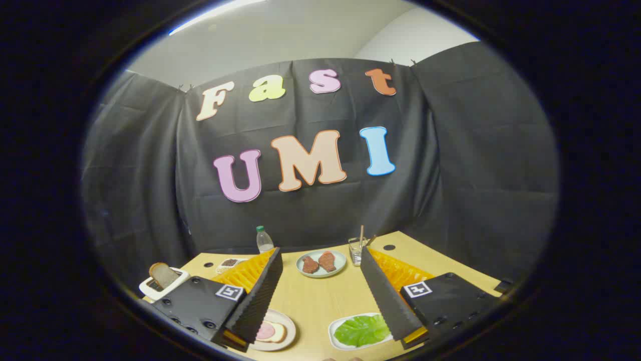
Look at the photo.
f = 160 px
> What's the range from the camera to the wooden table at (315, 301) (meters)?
0.383
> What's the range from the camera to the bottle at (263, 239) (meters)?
0.577
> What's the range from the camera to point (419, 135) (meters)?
0.784
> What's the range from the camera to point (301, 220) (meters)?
0.846
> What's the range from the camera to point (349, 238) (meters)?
0.881
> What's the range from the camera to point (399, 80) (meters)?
0.765
